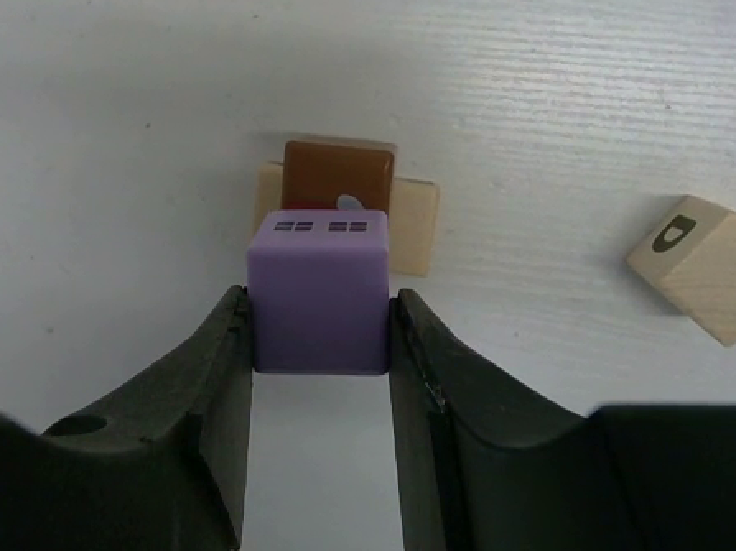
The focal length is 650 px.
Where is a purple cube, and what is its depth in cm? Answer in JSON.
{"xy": [316, 262], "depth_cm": 13.4}
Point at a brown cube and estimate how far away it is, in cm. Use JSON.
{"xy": [320, 171], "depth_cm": 17.6}
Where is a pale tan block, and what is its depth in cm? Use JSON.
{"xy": [705, 257], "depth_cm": 18.1}
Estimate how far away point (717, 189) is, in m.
0.204
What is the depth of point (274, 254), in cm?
13.5
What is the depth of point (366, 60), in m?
0.212
